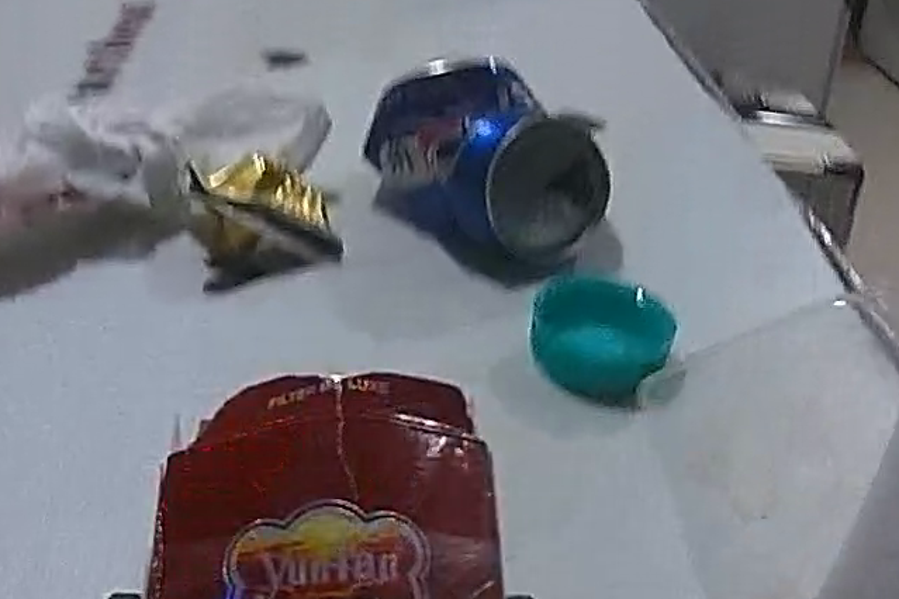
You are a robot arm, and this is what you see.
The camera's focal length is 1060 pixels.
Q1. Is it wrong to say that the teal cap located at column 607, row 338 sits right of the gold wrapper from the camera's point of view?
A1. no

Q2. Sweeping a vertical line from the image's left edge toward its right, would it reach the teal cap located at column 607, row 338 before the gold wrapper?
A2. no

